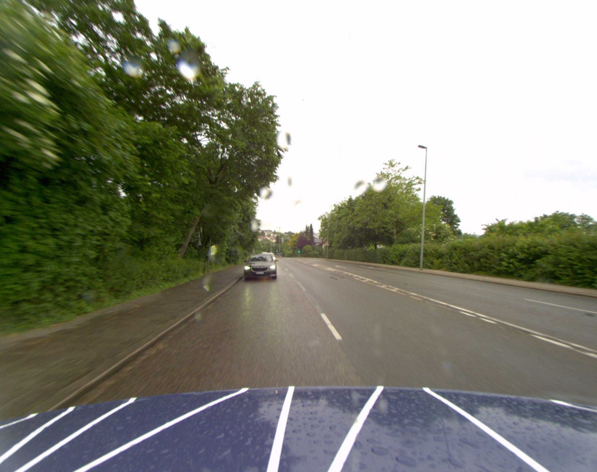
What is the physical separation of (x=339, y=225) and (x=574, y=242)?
43021mm

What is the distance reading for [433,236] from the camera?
2963cm

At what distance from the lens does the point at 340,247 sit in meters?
58.7

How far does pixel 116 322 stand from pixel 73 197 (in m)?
2.76

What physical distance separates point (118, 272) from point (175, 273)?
333cm

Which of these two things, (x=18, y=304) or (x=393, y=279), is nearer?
(x=18, y=304)

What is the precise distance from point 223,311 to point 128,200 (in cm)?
397

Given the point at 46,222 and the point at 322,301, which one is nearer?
the point at 46,222

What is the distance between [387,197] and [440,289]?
94.1 ft

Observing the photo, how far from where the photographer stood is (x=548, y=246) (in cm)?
1366

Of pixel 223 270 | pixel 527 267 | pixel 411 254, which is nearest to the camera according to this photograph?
pixel 527 267

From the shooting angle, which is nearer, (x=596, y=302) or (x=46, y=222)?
(x=46, y=222)

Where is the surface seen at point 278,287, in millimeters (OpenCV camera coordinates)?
(-975, 2430, 12158)

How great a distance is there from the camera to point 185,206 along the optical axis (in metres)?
11.9

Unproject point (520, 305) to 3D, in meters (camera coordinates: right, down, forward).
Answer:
(6.81, 2.15, 8.12)

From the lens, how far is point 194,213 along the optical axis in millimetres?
11495

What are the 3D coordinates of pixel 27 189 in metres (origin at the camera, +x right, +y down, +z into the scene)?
(-4.24, -0.72, 4.06)

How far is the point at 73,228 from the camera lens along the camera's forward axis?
15.9 ft

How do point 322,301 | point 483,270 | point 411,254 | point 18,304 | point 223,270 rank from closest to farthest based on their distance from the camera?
point 18,304
point 322,301
point 483,270
point 223,270
point 411,254

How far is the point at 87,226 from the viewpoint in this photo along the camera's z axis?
5.29m

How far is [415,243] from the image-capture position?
26259mm

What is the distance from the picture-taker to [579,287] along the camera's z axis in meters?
11.8

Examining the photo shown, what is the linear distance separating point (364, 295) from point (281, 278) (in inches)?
293
